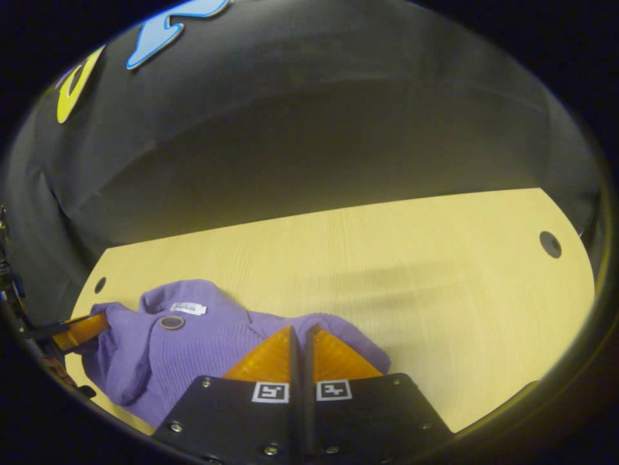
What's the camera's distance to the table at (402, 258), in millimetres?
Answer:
193 mm.
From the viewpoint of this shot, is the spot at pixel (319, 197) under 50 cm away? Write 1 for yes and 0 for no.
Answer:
1
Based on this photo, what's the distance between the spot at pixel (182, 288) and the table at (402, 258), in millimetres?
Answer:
246 mm.
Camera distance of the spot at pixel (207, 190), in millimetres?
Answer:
258 mm.
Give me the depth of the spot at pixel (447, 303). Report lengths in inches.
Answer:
5.6 in.
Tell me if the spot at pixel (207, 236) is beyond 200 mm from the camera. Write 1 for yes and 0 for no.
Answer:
1
